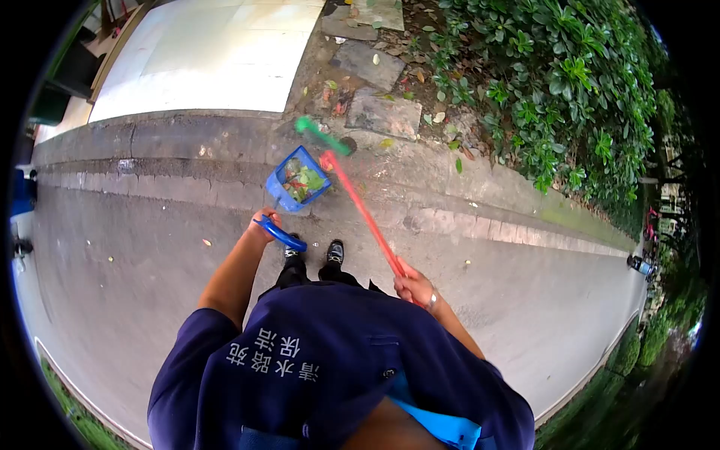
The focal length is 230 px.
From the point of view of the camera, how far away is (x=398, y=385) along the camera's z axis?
0.156 m

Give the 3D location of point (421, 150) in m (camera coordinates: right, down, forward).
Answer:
(0.317, -0.410, 1.184)

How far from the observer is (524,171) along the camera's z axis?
0.862 meters

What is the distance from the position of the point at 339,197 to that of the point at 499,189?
105.7 cm

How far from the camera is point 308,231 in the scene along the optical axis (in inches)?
45.51

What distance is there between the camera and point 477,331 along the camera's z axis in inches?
64.89

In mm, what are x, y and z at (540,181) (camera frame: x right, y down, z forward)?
(779, -194, 786)

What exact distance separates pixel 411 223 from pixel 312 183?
1.917 ft

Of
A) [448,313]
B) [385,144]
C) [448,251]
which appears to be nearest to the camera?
[448,313]

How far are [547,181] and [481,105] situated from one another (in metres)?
0.751

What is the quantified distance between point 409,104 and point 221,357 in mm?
1330

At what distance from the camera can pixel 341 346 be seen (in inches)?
7.31

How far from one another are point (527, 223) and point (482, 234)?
532mm

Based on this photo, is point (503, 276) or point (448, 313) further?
point (503, 276)

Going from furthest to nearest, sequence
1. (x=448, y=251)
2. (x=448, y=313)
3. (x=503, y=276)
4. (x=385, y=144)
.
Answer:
1. (x=503, y=276)
2. (x=448, y=251)
3. (x=385, y=144)
4. (x=448, y=313)

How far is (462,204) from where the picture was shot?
4.373 feet

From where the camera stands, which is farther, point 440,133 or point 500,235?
point 500,235

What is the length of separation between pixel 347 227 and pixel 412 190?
0.411 m

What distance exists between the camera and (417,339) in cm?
21.8

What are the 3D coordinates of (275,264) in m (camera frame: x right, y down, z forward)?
(-0.454, 0.197, 1.126)

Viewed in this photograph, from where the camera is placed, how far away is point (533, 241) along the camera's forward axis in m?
1.595

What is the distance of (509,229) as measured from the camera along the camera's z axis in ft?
4.833

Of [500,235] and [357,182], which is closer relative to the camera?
[357,182]
